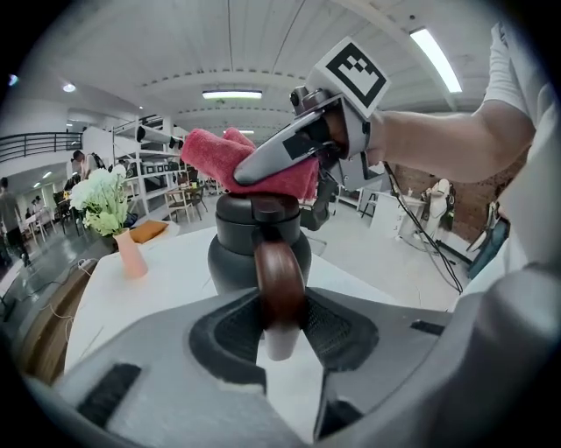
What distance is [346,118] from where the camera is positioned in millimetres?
89

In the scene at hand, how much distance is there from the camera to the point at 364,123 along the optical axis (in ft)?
0.300

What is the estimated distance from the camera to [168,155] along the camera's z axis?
239.9 centimetres

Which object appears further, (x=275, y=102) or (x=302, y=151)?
(x=275, y=102)

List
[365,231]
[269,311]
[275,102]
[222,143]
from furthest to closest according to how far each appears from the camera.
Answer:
[275,102]
[365,231]
[222,143]
[269,311]

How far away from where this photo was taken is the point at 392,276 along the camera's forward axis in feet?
4.016

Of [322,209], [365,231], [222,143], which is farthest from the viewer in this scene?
[365,231]

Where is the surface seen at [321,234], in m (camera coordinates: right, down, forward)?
(0.670, 0.206, 2.110)

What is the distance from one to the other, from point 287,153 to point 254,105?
4.541 metres

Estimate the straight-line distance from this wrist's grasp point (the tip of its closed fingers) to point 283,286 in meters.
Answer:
0.034

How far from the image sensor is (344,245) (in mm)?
1835

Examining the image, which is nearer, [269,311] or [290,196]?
[269,311]

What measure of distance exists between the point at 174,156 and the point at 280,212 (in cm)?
408.6

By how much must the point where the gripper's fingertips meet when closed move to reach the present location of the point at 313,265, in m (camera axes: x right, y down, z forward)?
(0.086, 0.071, 0.253)

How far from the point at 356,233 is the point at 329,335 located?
2534mm

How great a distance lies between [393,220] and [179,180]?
15.118 ft

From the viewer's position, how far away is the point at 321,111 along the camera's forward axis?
9.4 centimetres

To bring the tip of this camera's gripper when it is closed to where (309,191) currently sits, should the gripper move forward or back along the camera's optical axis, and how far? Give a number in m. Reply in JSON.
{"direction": "forward", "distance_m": 0.039}

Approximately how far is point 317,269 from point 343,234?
79.86 inches

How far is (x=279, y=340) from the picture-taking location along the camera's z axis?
8.3cm

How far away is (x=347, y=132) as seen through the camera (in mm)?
97

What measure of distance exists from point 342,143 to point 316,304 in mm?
142

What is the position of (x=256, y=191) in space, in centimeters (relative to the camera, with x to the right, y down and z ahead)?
(-2.6, -3.4, 14.1)

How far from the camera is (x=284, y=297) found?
0.254 feet

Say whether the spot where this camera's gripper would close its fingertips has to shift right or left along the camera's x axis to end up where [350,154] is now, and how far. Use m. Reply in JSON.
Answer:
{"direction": "right", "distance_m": 0.061}

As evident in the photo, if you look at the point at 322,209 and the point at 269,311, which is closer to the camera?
the point at 269,311

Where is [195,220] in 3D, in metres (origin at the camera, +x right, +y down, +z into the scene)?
(-1.730, -0.049, 2.446)
